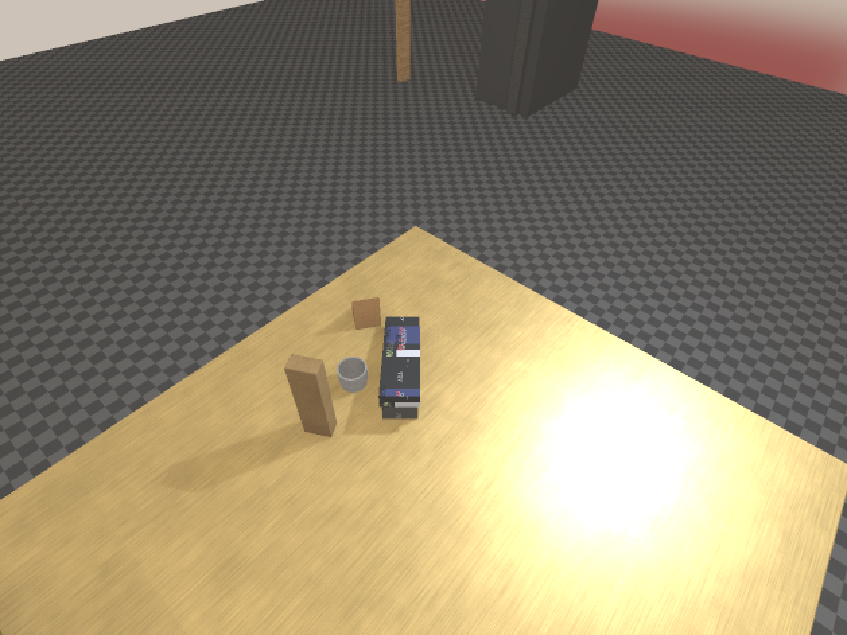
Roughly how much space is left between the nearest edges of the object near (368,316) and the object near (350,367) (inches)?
3.6
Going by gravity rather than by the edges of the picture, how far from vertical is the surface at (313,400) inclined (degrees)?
0
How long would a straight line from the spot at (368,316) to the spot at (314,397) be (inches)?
9.5
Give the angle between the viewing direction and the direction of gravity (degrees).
43
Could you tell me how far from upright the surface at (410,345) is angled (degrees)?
78
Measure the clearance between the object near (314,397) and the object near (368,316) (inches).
7.6
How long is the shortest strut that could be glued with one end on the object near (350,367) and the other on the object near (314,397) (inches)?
2.3
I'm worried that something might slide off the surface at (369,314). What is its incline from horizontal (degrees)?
90
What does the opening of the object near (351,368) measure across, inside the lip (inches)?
1.7
